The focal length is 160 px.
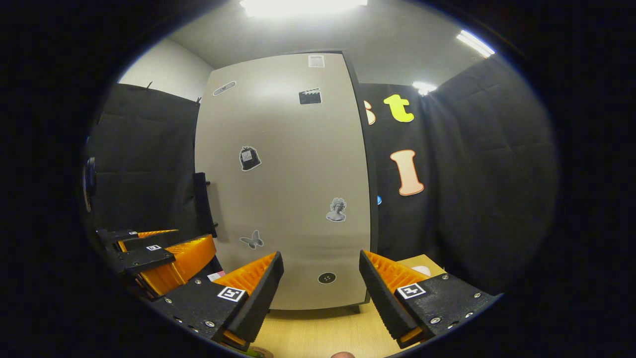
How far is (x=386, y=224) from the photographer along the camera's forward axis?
2.649 ft

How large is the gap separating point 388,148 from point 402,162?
13.1cm

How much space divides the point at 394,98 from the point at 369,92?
0.193 metres

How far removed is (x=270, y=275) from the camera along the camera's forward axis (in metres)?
0.106

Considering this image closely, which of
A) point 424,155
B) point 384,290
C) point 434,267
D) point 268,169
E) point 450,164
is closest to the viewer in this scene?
point 384,290

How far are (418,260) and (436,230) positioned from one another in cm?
29.4

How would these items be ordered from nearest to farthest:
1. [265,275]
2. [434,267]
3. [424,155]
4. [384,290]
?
[384,290]
[265,275]
[434,267]
[424,155]

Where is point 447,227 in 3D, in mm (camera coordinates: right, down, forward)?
(793, 310, 688)

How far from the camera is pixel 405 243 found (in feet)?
2.573

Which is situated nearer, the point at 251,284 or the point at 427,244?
the point at 251,284

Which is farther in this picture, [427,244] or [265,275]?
[427,244]

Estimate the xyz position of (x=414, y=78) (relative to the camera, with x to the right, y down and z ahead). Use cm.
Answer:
(87.4, -107.8, 92.0)

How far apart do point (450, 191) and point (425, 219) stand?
0.835ft

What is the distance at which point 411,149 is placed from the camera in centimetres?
86.9

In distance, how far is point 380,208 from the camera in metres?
0.828

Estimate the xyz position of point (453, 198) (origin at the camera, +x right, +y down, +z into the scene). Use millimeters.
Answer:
(804, 106, 682)

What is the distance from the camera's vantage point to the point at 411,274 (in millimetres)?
82

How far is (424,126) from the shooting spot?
0.876 meters

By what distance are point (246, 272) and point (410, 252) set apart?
101.1cm

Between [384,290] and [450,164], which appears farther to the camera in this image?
[450,164]

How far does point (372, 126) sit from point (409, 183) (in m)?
0.471

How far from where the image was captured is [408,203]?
815 mm

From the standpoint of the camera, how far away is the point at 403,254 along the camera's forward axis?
77.6 centimetres
